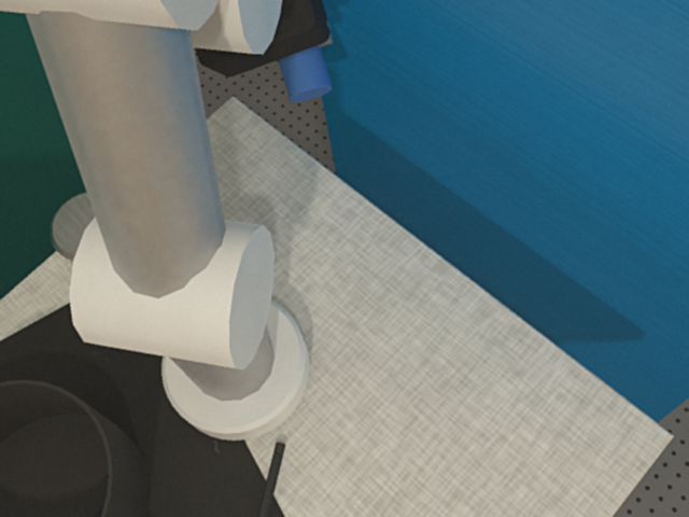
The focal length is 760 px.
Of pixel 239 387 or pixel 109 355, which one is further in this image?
pixel 109 355

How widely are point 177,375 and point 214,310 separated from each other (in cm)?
22.0

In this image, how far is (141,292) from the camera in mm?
465

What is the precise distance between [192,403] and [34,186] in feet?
1.893

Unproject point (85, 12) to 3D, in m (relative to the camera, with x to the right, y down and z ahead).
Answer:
(-0.111, -0.106, 0.327)

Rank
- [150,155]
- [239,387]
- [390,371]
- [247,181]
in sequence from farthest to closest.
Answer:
[247,181] > [390,371] > [239,387] > [150,155]

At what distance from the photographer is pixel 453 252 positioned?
41.25 inches

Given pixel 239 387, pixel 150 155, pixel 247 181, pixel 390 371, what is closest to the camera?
pixel 150 155

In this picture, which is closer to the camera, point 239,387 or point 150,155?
point 150,155

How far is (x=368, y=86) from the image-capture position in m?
0.870

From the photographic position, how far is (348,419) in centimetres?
66.4

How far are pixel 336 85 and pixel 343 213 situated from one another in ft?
0.807

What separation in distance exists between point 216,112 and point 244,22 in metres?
0.377

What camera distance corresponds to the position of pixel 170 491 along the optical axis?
650mm

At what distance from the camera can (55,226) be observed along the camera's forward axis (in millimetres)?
629

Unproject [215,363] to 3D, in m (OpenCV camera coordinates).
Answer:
(-0.082, 0.067, 0.486)

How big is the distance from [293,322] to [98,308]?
22.6 cm

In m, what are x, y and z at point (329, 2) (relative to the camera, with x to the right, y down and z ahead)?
(-0.015, -0.267, 0.795)

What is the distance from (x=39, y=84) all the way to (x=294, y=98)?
0.429 metres

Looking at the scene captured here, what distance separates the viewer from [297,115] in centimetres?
184.0

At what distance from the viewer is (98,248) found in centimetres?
47.5

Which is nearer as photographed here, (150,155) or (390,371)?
(150,155)

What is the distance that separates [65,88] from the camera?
0.363 m
